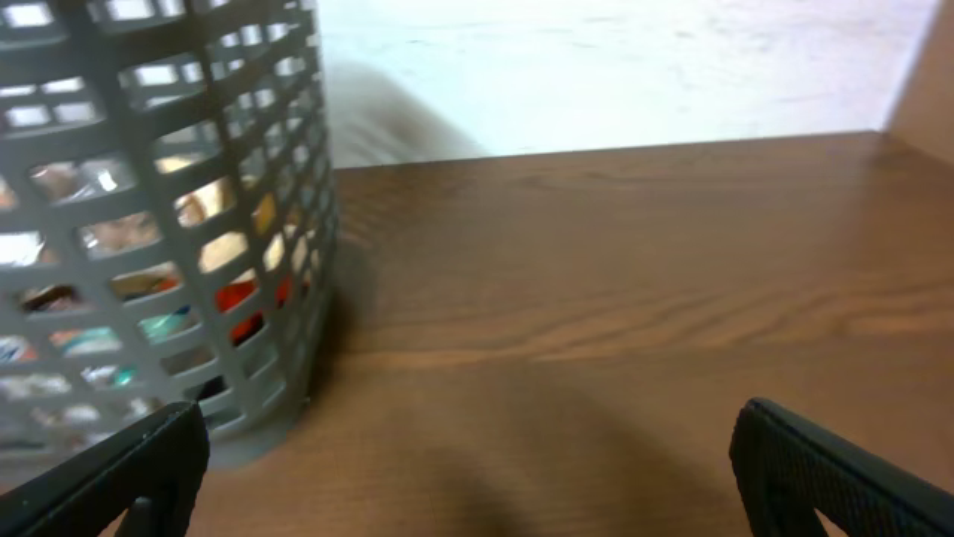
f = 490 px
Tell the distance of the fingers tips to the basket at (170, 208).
Approx. 142 mm.
